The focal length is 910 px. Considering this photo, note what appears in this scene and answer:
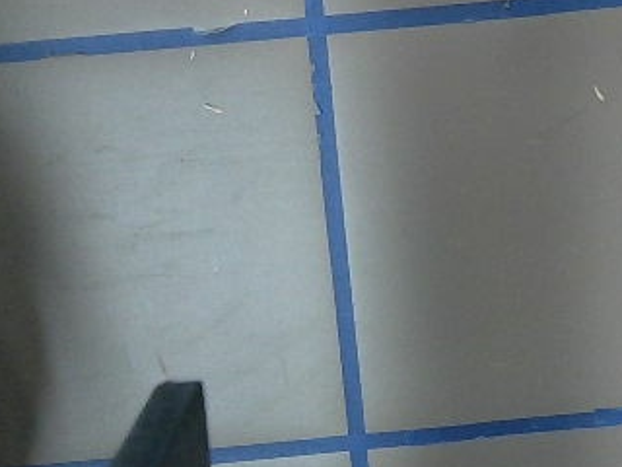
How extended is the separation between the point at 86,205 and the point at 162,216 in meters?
0.04

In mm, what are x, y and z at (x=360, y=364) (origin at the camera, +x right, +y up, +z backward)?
(28, -73, -512)

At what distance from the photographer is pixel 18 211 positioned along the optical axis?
503 millimetres

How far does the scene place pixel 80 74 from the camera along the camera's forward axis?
48.1cm

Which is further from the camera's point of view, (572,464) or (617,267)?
(572,464)

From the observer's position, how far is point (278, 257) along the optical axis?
499 millimetres

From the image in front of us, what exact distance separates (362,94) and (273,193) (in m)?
0.07

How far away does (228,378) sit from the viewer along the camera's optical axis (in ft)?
1.71

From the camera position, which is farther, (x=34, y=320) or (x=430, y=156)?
(x=34, y=320)

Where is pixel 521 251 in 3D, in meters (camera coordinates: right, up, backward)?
(0.114, -0.010, -0.487)

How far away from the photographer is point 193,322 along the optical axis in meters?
0.51

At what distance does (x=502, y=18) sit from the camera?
45.4 centimetres

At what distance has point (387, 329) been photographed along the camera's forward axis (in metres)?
0.51

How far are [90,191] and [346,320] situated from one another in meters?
0.15

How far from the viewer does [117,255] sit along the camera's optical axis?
506 mm

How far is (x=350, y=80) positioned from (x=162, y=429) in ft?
1.16

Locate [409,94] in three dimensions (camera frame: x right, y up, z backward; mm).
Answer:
(51, 72, -469)

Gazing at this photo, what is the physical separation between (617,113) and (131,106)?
254mm

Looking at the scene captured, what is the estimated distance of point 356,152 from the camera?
0.48 meters

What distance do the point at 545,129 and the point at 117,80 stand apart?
224 millimetres
